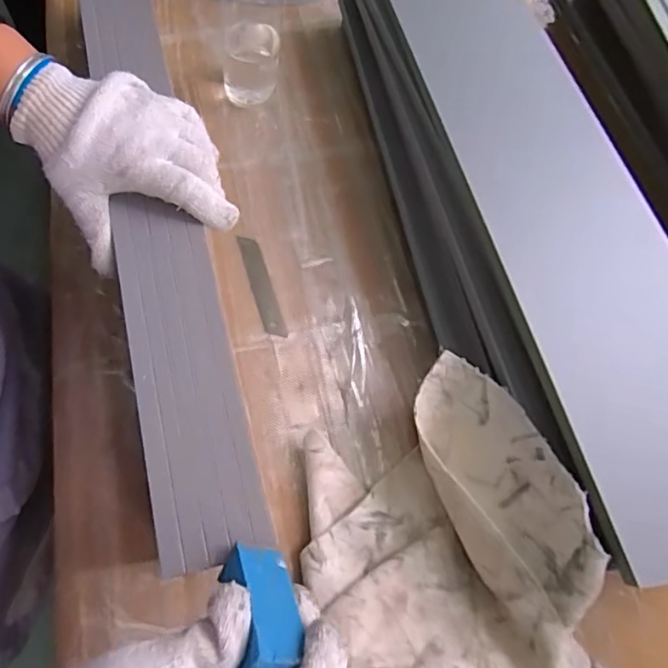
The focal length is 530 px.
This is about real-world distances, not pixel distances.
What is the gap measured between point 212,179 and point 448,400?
23.6cm

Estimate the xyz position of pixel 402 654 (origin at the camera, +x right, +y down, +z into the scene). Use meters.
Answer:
(0.034, 0.193, 0.389)

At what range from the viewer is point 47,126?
0.293 m

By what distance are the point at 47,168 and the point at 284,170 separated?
0.844 ft

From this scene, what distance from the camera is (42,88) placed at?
0.956 feet

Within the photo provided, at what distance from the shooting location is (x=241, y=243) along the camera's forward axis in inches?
18.82

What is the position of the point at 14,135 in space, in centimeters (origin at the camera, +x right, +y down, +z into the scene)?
(-21.6, -13.3, 30.3)

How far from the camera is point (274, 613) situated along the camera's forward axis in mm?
261

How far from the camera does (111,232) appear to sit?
323 millimetres

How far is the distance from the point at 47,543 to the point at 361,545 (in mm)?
414

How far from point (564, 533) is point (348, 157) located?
1.183ft

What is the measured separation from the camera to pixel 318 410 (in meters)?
0.453

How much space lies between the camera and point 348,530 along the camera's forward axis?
41.9cm

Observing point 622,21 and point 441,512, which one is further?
point 622,21

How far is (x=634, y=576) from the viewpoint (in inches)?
14.42

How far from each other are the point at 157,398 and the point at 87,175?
0.149 meters

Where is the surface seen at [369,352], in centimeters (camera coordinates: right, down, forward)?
(2.4, 1.0, 47.8)

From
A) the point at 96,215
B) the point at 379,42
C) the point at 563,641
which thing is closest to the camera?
the point at 96,215

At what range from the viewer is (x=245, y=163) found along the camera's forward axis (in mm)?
503

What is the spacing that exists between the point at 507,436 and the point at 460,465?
43 millimetres

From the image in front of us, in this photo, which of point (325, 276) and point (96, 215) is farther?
point (325, 276)

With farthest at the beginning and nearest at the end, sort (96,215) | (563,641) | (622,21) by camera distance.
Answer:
(622,21) > (563,641) > (96,215)

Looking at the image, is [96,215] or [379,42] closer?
[96,215]
